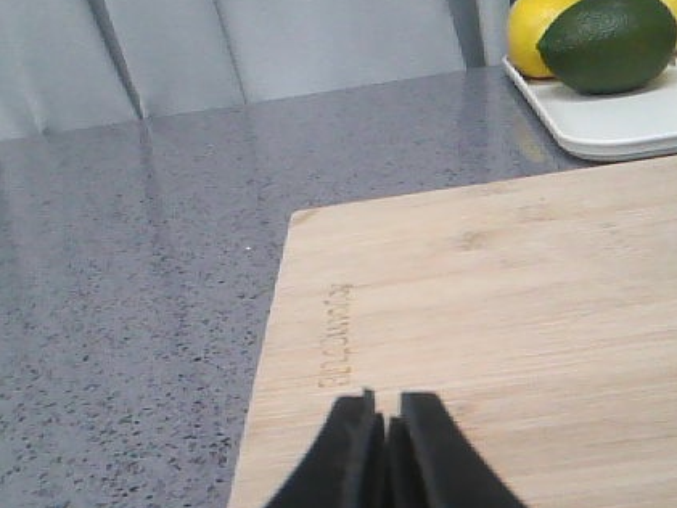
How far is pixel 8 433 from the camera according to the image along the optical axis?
0.279 meters

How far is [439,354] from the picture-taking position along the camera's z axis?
0.245m

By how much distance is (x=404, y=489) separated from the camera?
95mm

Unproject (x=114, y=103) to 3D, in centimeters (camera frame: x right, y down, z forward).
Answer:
(-18.0, -12.1, 65.8)

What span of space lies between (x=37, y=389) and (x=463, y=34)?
48.2cm

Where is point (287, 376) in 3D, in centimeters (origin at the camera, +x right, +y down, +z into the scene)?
(-1.6, 3.8, 24.8)

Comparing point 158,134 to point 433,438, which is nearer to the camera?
point 433,438

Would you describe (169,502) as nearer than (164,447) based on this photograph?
Yes

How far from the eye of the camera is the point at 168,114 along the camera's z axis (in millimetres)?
664

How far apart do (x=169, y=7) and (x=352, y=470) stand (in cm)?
59.5

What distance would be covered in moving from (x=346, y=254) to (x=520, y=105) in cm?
26.3

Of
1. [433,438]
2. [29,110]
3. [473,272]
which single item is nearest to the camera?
[433,438]

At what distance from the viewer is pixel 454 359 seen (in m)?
0.241

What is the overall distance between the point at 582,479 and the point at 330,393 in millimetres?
80

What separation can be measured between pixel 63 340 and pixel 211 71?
366 millimetres

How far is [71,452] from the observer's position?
0.261 meters

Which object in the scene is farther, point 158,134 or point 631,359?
point 158,134

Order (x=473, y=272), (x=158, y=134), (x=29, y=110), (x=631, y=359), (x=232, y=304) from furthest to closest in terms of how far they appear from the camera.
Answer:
(x=29, y=110)
(x=158, y=134)
(x=232, y=304)
(x=473, y=272)
(x=631, y=359)

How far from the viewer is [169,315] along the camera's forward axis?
0.336 m

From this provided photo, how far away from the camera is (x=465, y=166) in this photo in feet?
1.463

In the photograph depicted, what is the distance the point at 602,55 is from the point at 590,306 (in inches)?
10.92

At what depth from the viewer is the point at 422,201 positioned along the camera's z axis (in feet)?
1.190

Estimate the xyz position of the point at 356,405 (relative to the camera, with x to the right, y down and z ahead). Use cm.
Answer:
(0.2, 2.1, 10.7)
